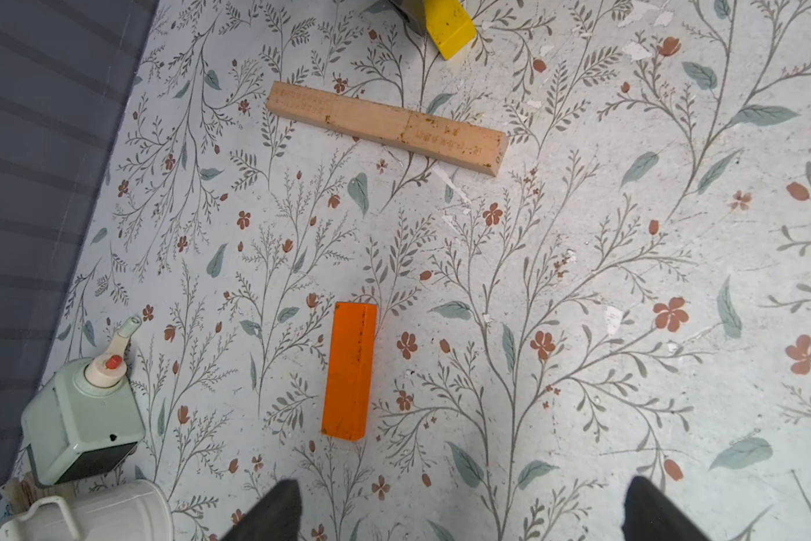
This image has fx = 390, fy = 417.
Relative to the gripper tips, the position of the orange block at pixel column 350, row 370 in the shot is higher.
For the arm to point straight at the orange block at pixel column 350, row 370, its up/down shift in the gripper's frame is 3.6 in down.
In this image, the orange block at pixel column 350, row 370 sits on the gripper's left.
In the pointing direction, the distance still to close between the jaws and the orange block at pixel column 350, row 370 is 6.1 in.
